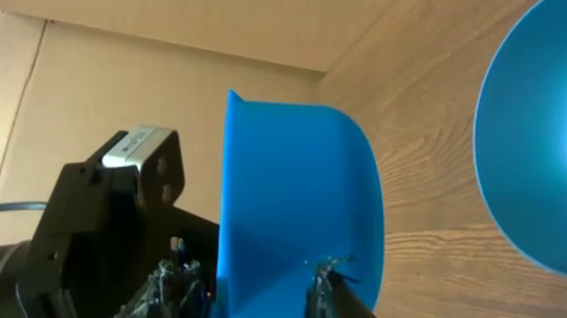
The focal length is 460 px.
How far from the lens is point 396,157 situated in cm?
66.2

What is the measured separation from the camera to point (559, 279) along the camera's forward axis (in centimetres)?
38.3

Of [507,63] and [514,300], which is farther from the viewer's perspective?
[514,300]

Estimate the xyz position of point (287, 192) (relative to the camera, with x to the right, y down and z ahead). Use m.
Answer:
(0.001, 0.009, 0.121)

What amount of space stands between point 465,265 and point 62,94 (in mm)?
707

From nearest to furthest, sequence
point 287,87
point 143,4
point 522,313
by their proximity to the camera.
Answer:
1. point 522,313
2. point 143,4
3. point 287,87

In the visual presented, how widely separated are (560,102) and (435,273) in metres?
0.28

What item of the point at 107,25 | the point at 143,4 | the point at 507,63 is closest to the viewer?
the point at 507,63

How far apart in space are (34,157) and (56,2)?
275 mm

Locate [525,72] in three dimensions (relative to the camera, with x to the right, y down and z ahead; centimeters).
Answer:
(16.8, -6.1, 32.2)

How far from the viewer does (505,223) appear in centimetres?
31.8

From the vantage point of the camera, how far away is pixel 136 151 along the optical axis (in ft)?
0.65

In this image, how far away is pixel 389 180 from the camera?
675mm

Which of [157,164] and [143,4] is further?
[143,4]

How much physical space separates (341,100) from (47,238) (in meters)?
0.79

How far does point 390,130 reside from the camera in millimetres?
683

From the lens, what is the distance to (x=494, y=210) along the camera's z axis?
32.4 centimetres

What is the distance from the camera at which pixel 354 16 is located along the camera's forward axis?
2.461 feet

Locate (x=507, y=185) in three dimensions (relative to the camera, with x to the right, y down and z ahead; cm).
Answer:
(15.8, 1.8, 33.4)

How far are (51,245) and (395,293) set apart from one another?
21.95 inches

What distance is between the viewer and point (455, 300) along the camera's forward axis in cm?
50.8

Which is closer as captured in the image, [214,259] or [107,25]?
[214,259]

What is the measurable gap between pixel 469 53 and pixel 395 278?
0.31 meters
